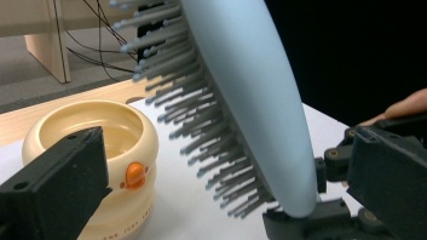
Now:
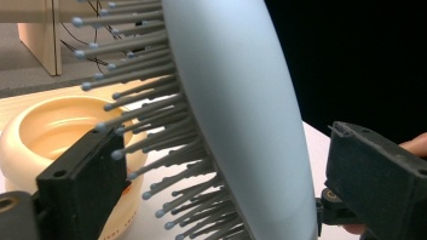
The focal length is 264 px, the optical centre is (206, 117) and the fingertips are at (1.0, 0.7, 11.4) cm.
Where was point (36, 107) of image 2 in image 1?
[53, 114]
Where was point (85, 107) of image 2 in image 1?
[98, 110]
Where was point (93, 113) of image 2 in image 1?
[106, 115]
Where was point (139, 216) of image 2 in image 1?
[157, 206]
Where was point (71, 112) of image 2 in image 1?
[85, 115]
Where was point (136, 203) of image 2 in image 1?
[152, 194]
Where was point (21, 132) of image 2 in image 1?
[41, 138]
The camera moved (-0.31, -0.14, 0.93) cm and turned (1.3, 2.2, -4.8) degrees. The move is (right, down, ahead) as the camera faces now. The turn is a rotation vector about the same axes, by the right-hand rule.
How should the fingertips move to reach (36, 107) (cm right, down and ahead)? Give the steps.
In image 1: (53, 114)
Lens distortion: small
Without the rotation = (53, 114) rotated by (-1.3, -2.2, 4.8) degrees = (40, 106)
Shift in x = 40 - 36 = 4 px, too small to triangulate
Estimated depth ≈ 20.3 cm
Right of the camera = (x - centre x) · depth / focal length = (36 - 206) · 20.3 / 264 = -13.1 cm
Down from the camera = (y - centre y) · depth / focal length = (107 - 117) · 20.3 / 264 = -0.8 cm
From the fingertips = (right, down, depth) - fingertips = (-13.1, -0.8, 20.3) - (1.0, 0.7, 11.4) = (-14.1, -1.5, 8.9) cm
Between the fingers? no
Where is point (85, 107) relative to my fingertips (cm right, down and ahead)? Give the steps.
In image 1: (98, 110)
Lens distortion: small
Without the rotation = (98, 110) rotated by (-1.3, -2.2, 4.8) degrees = (87, 106)
Shift in x = 87 - 85 = 2 px, too small to triangulate
Estimated depth ≈ 23.2 cm
Right of the camera ≈ -10.8 cm
Down from the camera ≈ -0.9 cm
From the fingertips = (right, down, depth) - fingertips = (-10.8, -0.9, 23.2) - (1.0, 0.7, 11.4) = (-11.8, -1.6, 11.8) cm
Between the fingers? no
